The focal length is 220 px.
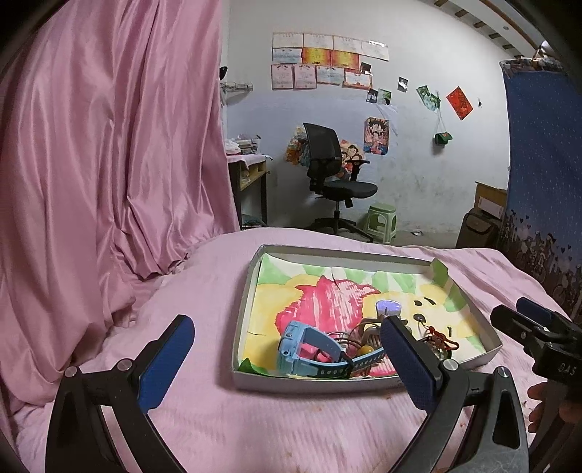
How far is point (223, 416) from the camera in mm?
147

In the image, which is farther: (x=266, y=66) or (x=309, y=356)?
(x=266, y=66)

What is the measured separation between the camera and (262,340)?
0.232 metres

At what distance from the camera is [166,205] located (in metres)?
0.702

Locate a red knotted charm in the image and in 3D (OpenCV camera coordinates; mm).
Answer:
[442,340], at (200, 113, 223)

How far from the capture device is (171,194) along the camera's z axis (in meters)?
0.742

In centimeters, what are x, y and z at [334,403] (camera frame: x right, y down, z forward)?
(4.3, 13.6, 16.7)

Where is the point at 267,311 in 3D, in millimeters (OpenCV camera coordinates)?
(-25, 74, 278)

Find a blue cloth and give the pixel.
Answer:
(538,164)

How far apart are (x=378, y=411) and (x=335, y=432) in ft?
0.161

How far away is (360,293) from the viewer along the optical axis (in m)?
0.330

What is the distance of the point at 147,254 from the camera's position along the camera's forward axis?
56.1 cm

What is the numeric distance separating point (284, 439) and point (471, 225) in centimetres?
166.9

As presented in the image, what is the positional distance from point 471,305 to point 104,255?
684 millimetres

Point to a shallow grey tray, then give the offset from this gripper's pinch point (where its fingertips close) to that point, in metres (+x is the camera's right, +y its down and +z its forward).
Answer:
(345, 255), offset (0.106, -0.032, 0.266)

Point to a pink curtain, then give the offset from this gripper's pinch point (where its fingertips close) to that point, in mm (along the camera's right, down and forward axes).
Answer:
(109, 146), offset (-398, -275, 207)

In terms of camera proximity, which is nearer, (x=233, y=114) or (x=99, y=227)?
(x=99, y=227)

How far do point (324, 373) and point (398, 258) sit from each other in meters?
0.307

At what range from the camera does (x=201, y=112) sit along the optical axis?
0.803 meters

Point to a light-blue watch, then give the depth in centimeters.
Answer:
(309,349), 22.7 centimeters

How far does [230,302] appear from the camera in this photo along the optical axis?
292 millimetres
